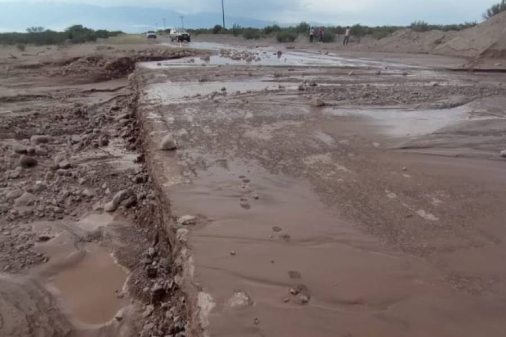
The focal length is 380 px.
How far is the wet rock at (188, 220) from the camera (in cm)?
281.2
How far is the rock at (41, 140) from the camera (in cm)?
577.0
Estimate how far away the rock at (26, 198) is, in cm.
376.2
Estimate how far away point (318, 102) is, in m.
6.863
